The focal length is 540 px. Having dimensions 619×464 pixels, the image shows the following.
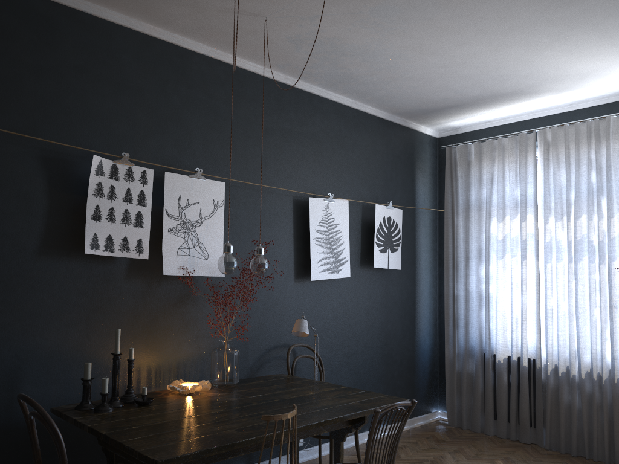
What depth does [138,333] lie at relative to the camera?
3281 mm

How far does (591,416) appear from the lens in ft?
14.2

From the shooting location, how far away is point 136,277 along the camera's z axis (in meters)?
3.29

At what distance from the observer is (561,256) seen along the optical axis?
4.55 metres

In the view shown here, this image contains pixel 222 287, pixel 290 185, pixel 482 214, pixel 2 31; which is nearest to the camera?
pixel 2 31

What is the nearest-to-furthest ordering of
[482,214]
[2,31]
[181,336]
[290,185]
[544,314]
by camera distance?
[2,31] < [181,336] < [290,185] < [544,314] < [482,214]

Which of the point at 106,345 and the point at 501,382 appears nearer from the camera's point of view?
the point at 106,345

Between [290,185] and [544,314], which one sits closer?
[290,185]

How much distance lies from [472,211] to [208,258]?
286 centimetres

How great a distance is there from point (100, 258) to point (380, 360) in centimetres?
277

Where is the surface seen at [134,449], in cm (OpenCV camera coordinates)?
(-69, 83, 212)

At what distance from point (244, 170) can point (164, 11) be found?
3.84 feet

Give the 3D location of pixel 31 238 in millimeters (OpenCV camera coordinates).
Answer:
(-1495, -12, 2879)

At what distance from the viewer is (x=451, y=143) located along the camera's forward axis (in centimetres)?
562

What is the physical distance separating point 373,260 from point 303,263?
2.89 ft

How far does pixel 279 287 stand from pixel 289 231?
45cm

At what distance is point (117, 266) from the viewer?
126 inches

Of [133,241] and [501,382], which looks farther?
[501,382]

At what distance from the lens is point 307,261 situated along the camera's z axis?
4.32 meters

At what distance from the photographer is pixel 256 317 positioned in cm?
393

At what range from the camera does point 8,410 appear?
2768 mm

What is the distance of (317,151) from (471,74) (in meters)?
1.33

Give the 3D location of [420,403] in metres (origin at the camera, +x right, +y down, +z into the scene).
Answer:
(1.10, 1.62, 5.33)
